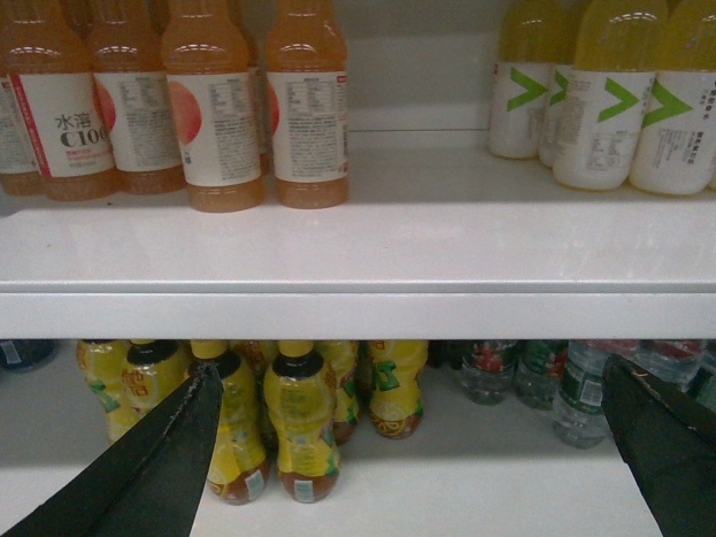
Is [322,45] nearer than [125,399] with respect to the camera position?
Yes

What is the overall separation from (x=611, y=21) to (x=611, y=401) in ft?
1.216

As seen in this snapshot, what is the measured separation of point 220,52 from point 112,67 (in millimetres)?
108

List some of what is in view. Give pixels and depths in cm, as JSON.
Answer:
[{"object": "yellow-wrapped drinks", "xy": [299, 421], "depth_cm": 40.3}]

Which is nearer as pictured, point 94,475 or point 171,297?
point 94,475

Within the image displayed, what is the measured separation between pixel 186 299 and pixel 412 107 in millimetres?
377

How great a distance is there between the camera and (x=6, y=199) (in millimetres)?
436

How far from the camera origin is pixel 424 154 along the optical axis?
537 millimetres

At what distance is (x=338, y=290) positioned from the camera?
276mm

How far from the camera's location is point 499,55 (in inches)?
19.16

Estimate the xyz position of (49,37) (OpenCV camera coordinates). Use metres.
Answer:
(-0.241, -0.181, 0.368)

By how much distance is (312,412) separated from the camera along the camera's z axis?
0.402 m

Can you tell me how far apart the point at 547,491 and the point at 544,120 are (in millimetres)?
393

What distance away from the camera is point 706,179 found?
0.387 m

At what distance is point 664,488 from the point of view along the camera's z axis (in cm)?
8.1

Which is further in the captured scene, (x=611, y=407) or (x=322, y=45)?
(x=322, y=45)

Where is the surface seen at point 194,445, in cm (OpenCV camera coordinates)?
(-3.0, 3.3, 8.5)

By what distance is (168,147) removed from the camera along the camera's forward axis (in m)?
0.414
